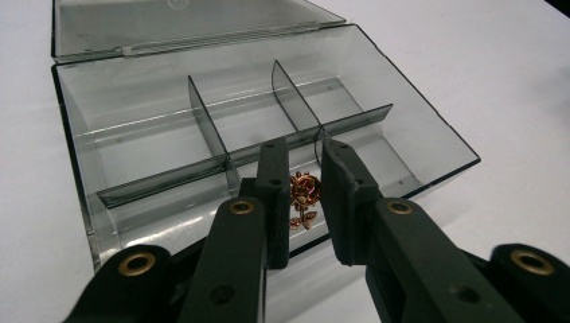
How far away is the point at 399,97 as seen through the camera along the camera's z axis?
18.5 centimetres

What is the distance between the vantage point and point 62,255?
0.13 meters

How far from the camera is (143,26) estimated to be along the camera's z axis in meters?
0.21

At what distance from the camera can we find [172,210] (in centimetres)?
14.9

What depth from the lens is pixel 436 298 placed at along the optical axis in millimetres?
48

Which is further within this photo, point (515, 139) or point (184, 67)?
point (515, 139)

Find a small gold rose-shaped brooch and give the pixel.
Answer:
(304, 197)

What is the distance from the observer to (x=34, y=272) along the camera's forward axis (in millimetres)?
125

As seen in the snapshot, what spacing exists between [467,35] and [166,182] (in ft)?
1.19

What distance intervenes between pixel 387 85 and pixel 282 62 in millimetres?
71

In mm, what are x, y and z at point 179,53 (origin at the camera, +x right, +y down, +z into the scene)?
(-57, -58, 156)

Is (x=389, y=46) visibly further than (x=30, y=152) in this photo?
Yes

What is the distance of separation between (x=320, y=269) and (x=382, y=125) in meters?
0.11

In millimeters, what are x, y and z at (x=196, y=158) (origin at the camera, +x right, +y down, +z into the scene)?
(-51, -2, 169)

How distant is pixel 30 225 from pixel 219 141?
0.312ft

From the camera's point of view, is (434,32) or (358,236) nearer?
(358,236)

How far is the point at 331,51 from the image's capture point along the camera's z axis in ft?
0.69

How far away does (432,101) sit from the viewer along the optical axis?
0.25 metres
